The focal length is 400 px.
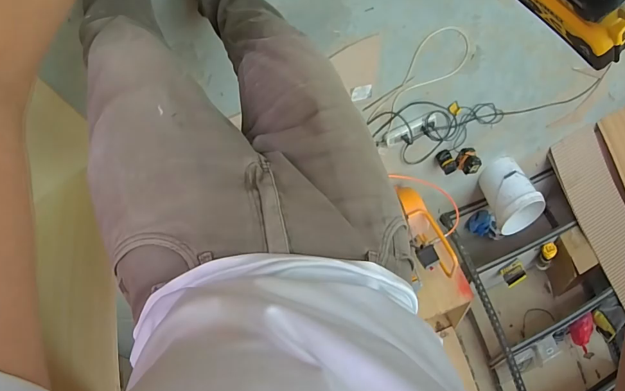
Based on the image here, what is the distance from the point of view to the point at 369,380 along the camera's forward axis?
0.218m

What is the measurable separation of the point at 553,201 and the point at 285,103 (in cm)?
239.6

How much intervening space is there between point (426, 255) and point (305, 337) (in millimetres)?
1518

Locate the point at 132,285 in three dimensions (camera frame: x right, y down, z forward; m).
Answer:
(-0.198, 0.102, 0.401)

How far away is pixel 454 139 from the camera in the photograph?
1.678m

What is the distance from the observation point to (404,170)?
1768 mm

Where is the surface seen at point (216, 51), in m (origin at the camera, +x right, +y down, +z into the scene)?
(-0.268, -0.414, 1.061)

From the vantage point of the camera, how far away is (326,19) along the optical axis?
110.4 cm

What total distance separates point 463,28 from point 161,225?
4.155ft

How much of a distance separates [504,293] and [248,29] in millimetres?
2177

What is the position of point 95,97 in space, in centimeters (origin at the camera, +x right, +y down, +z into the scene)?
(-29.4, -13.5, 47.2)

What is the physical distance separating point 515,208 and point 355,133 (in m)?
1.561

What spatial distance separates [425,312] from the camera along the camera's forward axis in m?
1.647

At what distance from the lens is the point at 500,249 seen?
2402 mm

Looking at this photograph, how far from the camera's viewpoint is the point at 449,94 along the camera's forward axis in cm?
148.7

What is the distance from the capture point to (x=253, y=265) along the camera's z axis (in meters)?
0.394

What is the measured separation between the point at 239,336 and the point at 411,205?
4.873 feet

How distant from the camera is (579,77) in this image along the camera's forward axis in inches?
65.21
